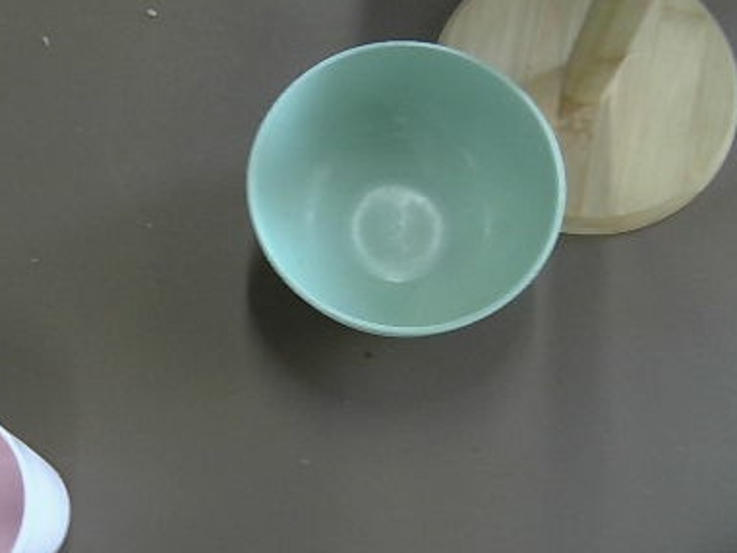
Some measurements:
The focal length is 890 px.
From where the picture was taken, pixel (217, 385) is about 16 in away.
Pixel (697, 397) is at a depth of 16 in.
Pixel (335, 97) appears at a camera distance of 16 in.
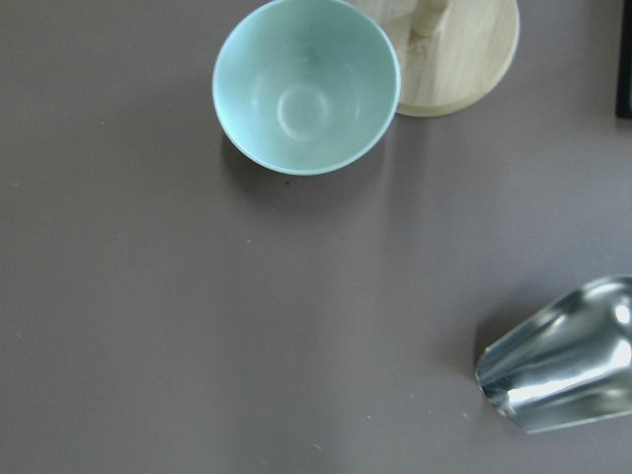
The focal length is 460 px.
From where the picture was taken, pixel (434, 90) is about 15 in away.
Pixel (99, 448) is at a depth of 15 in.
Pixel (287, 433) appears at a camera distance of 14 in.
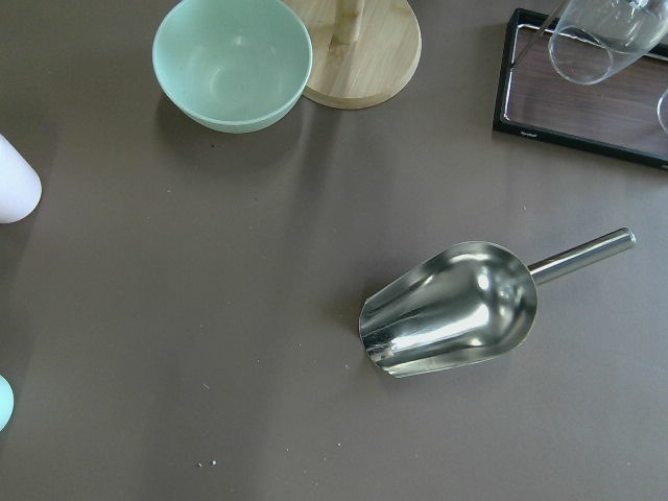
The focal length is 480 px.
From where the picture was taken, pixel (364, 328) is about 16 in away.
Pixel (637, 394) is at a depth of 17 in.
Pixel (622, 461) appears at a camera distance of 16 in.
